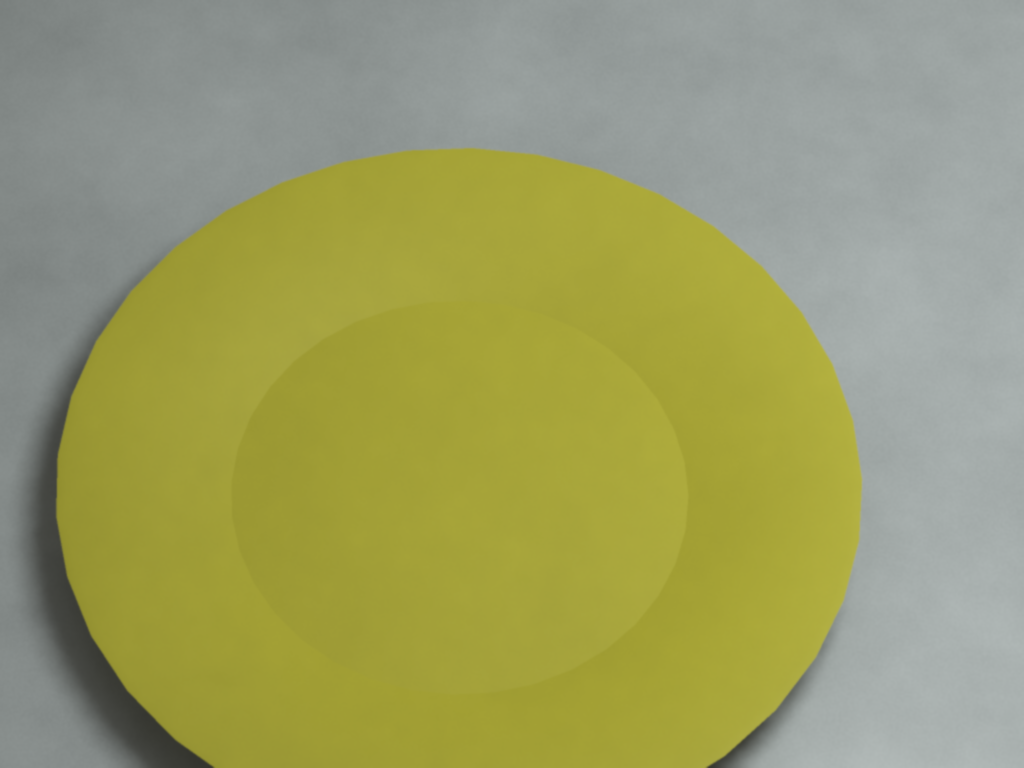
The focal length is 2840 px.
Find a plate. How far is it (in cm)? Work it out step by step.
Pixel: (459, 476)
Edges: (58, 457), (858, 457)
Size in pixels = 858 - 58 = 800 px
True size ≈ 24.1 cm
Distance from the camera = focal length · true size / size in pixels = 2840 · 24.1 / 800 = 85.6 cm
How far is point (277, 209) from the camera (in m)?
0.904
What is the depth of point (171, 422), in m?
0.866
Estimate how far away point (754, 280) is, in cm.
89.3
